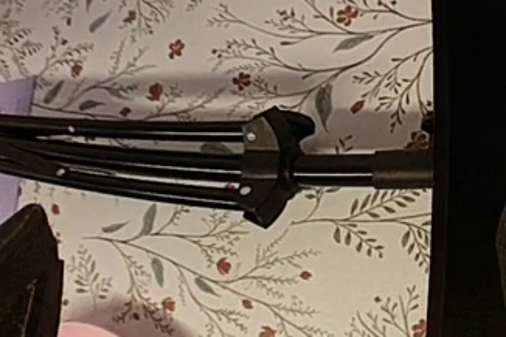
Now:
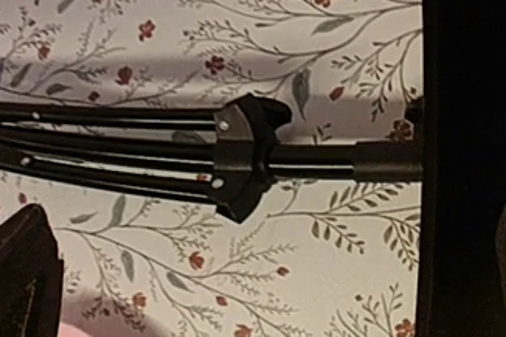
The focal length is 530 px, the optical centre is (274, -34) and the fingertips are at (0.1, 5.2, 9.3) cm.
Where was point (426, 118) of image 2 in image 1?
[436, 127]
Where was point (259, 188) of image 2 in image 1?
[285, 195]
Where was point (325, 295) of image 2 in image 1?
[346, 298]
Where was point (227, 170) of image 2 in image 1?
[254, 178]
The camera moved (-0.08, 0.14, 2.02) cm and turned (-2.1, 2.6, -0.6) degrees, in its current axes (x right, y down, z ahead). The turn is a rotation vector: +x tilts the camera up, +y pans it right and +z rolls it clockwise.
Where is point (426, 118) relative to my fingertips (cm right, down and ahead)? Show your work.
Same point in image 1: (436, 127)
Lens distortion: too large to triangulate
Depth by eye ≈ 19.6 cm
Right of the camera ≈ 6.0 cm
Down from the camera ≈ 6.0 cm
From the fingertips = (right, down, depth) - fingertips = (6.0, 6.0, 19.6) - (0.1, 5.2, 9.3) = (5.9, 0.8, 10.3) cm
Between the fingers? no
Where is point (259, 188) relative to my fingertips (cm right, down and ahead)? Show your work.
Same point in image 1: (285, 195)
Lens distortion: too large to triangulate
Depth by eye ≈ 26.2 cm
Right of the camera ≈ -0.7 cm
Down from the camera ≈ 11.7 cm
From the fingertips = (right, down, depth) - fingertips = (-0.7, 11.7, 26.2) - (0.1, 5.2, 9.3) = (-0.8, 6.5, 16.9) cm
Between the fingers? no
